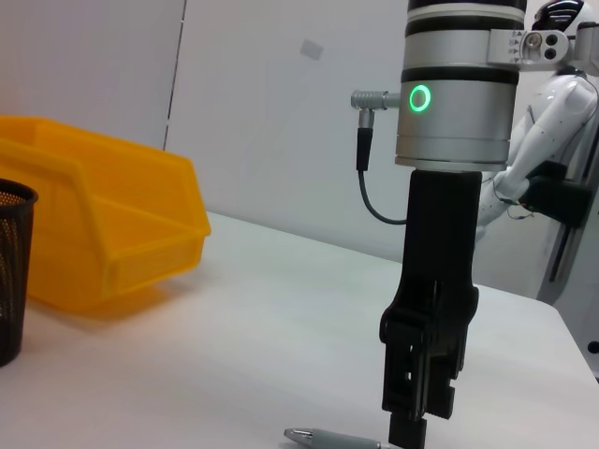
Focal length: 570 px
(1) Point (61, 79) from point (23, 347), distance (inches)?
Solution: 14.0 inches
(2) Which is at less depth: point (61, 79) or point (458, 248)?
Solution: Point (458, 248)
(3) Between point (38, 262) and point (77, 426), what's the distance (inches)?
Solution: 6.5 inches
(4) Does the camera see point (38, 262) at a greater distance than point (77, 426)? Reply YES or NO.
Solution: YES
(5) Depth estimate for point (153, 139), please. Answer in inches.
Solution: 33.6 inches
